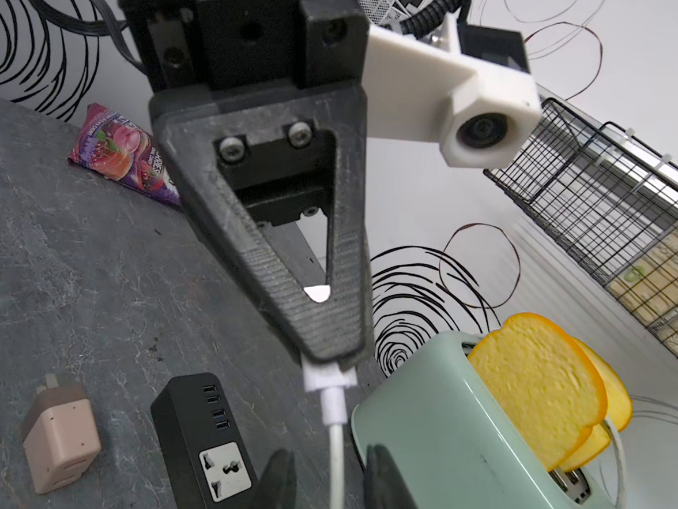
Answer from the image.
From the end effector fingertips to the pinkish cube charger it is 21.3 cm.
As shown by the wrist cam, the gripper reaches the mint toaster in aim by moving down.
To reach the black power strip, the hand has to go left.
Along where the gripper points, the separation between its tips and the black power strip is 13.6 cm.
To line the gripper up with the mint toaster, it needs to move 12.2 cm to the right.
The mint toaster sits 32.9 cm from the camera.
